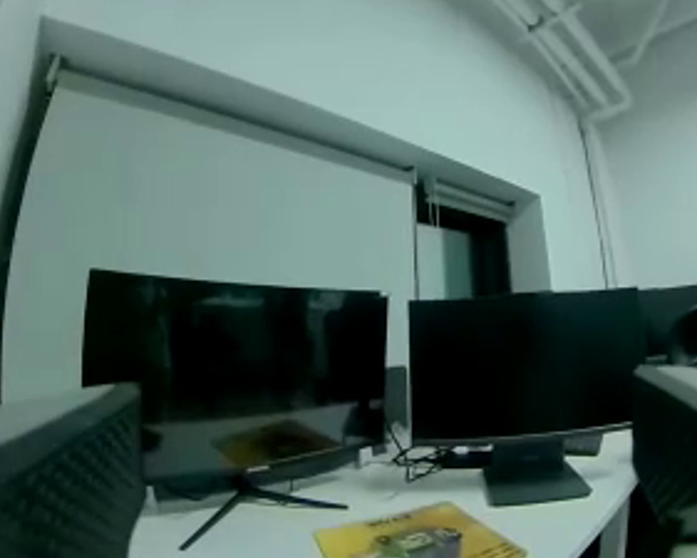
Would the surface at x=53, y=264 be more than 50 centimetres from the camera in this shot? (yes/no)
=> Yes.
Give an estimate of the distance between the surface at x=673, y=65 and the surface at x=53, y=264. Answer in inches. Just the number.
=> 156.8
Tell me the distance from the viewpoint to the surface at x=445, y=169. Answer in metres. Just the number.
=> 1.496
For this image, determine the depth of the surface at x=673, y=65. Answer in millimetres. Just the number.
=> 2100
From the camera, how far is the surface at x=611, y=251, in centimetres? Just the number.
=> 238.4
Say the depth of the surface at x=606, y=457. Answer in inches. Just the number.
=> 32.2
